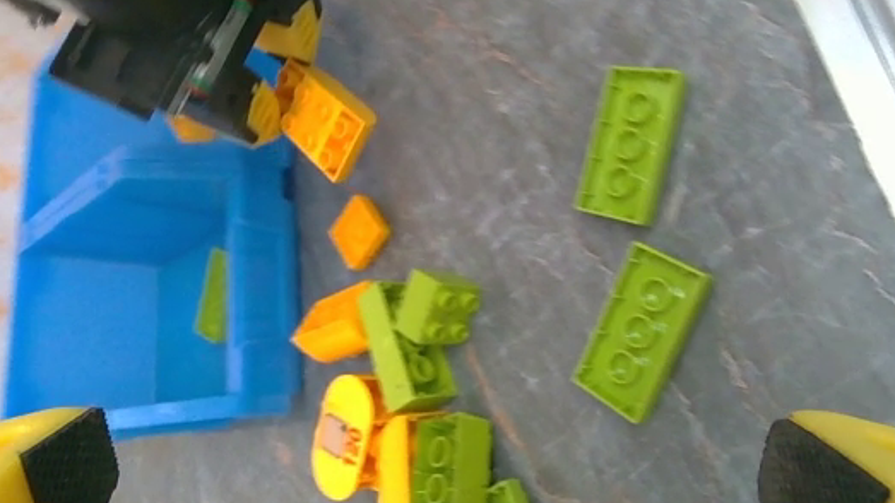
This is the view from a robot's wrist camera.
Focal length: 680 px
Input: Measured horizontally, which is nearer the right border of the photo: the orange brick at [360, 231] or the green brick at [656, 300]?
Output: the green brick
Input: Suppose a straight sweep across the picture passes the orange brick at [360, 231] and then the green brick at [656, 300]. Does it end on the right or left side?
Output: right
